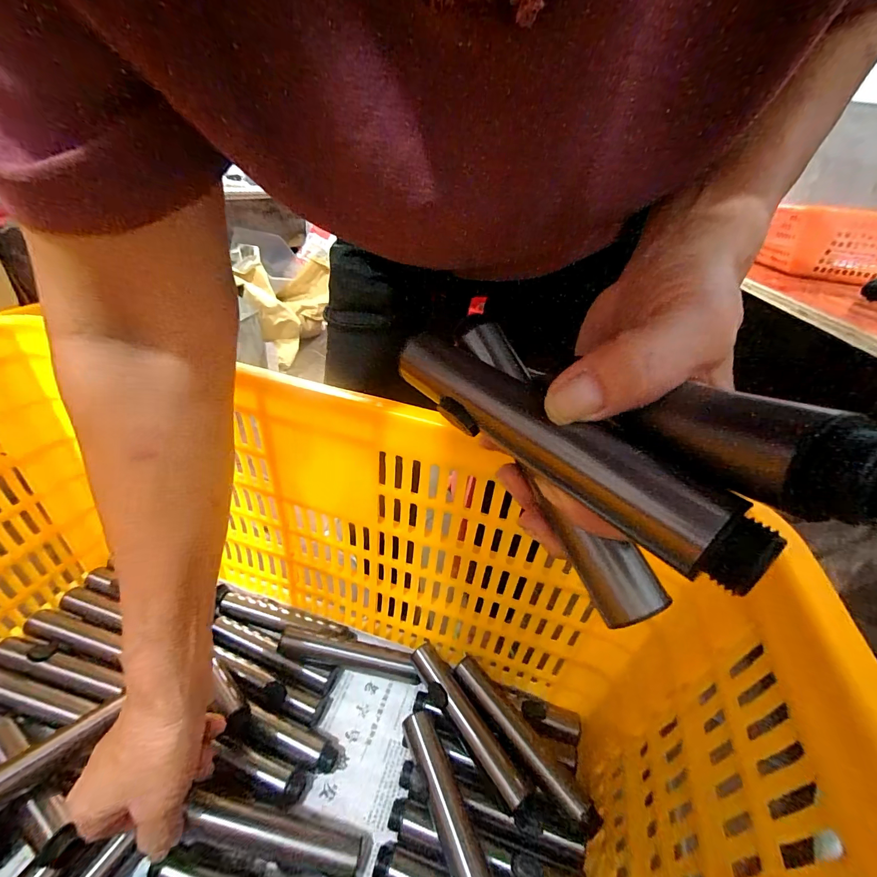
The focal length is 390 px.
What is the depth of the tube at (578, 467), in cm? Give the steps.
Endpoints: (400, 363), (769, 567)
Physical size ≈ 15.6 cm
Size in pixels = √((769 − 400)² + (567 − 363)²) = 422 px
Distance = focal length × physical size ÷ size in pixels = 390 × 15.6 ÷ 422 = 14.4 cm
